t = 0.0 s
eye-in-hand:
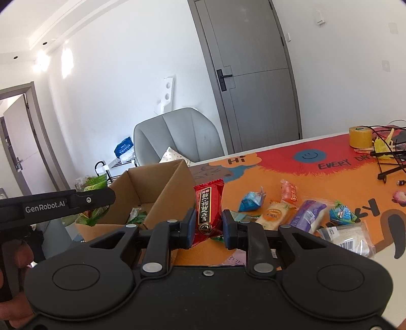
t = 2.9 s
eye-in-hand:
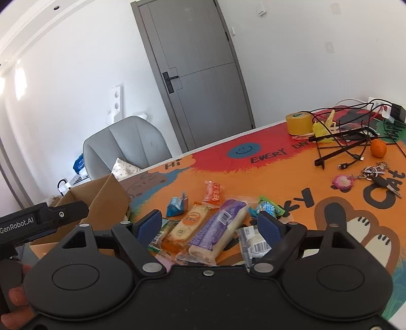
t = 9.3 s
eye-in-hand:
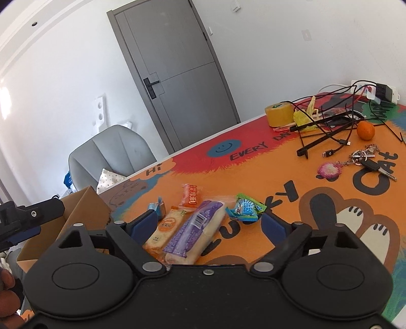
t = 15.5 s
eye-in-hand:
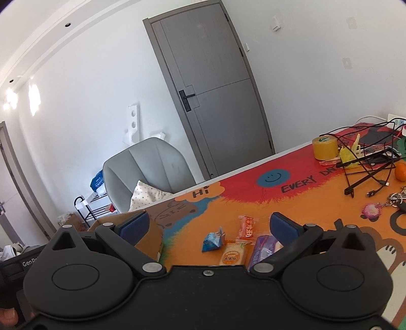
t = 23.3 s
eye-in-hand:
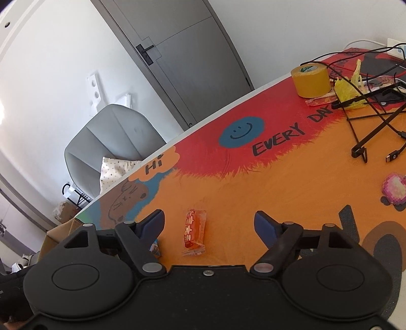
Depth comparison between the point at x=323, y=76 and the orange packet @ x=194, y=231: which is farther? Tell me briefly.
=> The point at x=323, y=76, I'd say.
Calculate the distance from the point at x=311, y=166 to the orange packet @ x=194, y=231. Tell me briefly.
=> Looks like 0.165 m.
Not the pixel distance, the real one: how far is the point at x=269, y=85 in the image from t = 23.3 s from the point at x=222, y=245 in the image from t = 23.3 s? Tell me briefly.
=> I get 0.383 m.
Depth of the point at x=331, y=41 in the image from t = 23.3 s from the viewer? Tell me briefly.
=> Close to 0.490 m.
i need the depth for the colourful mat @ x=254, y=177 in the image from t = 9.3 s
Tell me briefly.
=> Roughly 0.324 m from the viewpoint.
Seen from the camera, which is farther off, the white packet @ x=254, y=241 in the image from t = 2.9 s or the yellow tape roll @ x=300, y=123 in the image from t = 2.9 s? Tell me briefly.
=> The yellow tape roll.
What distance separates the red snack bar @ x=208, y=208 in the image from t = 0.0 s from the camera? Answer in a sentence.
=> The camera is 0.130 m from the red snack bar @ x=208, y=208 in the image from t = 0.0 s.
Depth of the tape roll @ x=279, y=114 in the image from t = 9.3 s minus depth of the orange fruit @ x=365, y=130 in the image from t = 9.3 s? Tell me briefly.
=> I'd say 0.185 m.
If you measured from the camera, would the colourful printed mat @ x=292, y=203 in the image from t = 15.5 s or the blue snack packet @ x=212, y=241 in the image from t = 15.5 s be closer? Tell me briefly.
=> It's the blue snack packet.
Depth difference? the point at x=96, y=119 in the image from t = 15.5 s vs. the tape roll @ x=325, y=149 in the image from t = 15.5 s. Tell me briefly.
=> 1.280 m.
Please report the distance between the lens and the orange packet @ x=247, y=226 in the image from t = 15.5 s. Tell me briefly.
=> The depth is 0.316 m.
